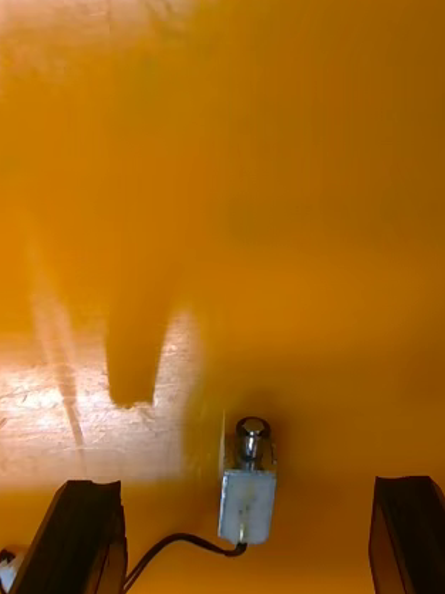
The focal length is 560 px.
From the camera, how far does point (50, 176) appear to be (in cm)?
9.4

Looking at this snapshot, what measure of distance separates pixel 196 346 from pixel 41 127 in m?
0.049

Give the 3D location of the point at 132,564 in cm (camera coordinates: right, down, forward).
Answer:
(-2.1, 6.4, 14.3)

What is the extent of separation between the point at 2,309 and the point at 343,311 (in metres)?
0.064

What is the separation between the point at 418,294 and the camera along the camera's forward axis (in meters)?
0.104

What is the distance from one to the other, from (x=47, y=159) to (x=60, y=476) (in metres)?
0.072

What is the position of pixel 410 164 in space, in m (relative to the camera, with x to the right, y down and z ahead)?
(0.032, -0.022, 0.091)

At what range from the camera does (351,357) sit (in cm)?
11.1

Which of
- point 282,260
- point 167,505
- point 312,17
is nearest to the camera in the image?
point 312,17

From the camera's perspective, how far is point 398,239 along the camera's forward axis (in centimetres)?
9.8

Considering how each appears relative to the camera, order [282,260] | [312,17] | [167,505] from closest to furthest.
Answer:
[312,17] → [282,260] → [167,505]

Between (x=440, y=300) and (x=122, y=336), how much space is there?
6.1cm

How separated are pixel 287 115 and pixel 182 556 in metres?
0.107

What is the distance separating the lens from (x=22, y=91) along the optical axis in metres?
0.087

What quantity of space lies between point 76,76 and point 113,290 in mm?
39

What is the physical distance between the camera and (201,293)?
105 millimetres

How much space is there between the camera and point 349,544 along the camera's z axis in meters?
0.138

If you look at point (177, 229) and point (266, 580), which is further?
point (266, 580)

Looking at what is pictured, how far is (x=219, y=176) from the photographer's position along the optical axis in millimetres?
93

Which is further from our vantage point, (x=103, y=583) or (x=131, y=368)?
(x=131, y=368)

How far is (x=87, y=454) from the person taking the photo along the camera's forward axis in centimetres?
12.6

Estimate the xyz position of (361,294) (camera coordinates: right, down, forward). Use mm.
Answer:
(26, 0, 104)
